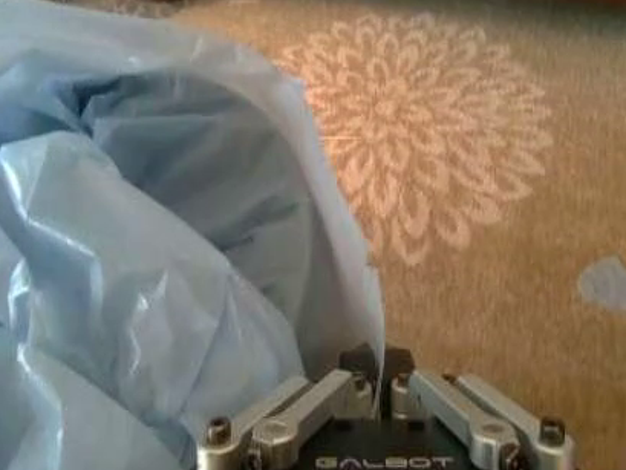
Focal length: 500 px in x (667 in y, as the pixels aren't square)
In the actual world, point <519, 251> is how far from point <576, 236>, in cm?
6.5
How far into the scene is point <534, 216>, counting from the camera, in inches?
21.6
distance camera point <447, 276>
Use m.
0.522
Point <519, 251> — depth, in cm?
52.5
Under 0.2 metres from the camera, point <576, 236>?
No.
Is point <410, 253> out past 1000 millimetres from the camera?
No.
